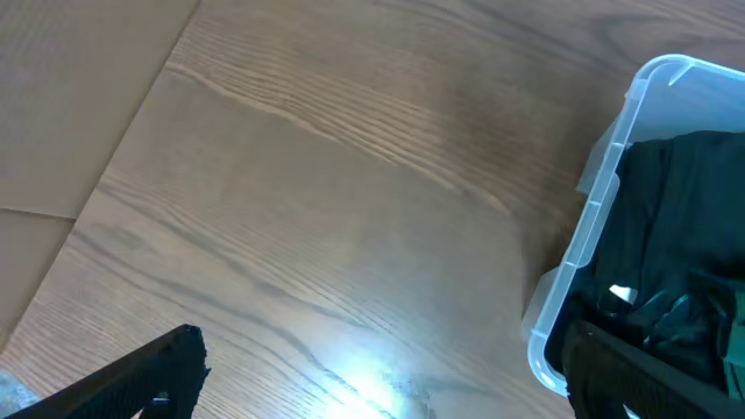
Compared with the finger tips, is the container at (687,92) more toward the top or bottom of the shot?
The container at (687,92) is nearer the top of the shot than the finger tips.
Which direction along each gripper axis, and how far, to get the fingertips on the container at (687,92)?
To get to the container: 26.8 centimetres to the right, 2.2 centimetres up and 26.2 centimetres forward.
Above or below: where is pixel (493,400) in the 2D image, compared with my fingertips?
In the 2D image, pixel (493,400) is below the fingertips.
